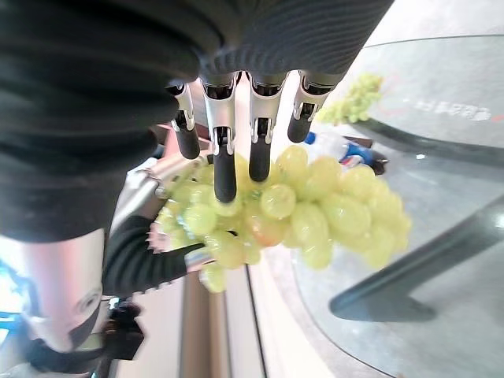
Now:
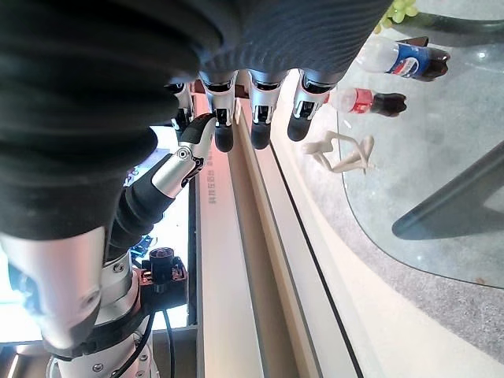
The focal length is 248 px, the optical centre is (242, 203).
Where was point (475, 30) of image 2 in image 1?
[411, 141]
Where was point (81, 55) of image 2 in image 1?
on the gripper
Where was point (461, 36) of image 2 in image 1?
[400, 144]
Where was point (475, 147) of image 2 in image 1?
[404, 240]
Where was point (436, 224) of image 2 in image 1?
[369, 305]
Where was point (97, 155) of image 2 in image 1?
on the gripper
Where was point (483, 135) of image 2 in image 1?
[412, 230]
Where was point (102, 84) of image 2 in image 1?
on the gripper
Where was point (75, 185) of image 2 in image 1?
on the gripper
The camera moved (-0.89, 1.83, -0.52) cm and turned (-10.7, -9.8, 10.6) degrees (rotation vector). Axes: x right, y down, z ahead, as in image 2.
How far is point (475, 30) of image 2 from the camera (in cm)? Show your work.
In image 1: (411, 141)
Lens distortion: small
Corrected for the turn = (411, 141) rotated by (10.7, 9.8, -10.6) degrees = (478, 31)
Shift in x = 478 - 475 = 3 px, too small to triangulate
Depth by eye: about 47.7 cm
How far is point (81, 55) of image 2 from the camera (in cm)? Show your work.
In image 1: it moves with the camera, so can't triangulate
Depth by eye: about 4.2 cm
